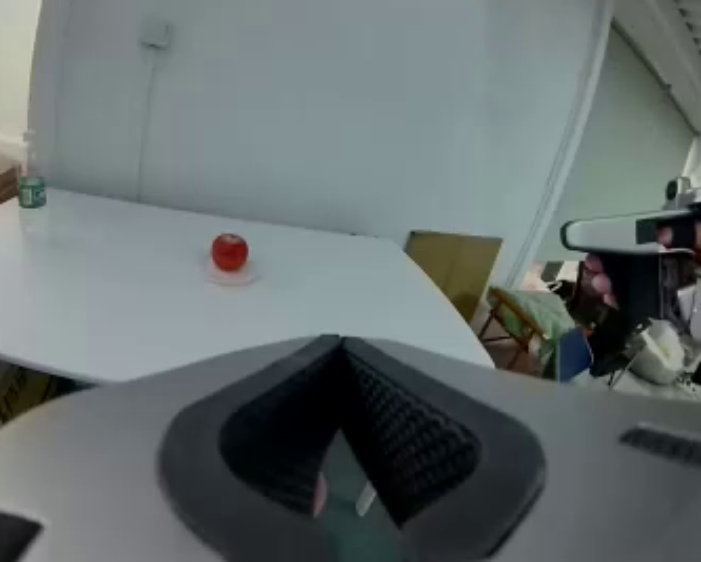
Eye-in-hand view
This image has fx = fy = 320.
**Camera-to-point (312,163) range? Use a full sentence.**
Along the camera's viewing axis, point (312,163) is 978 millimeters out.

**Based on this photo, what's the distance between point (55,154) and the small pale plate @ (230,278)? Use a full sentence. Don't guess: give "missing" if it isn't shown.**
The direct distance between point (55,154) and the small pale plate @ (230,278) works out to 673 millimeters.

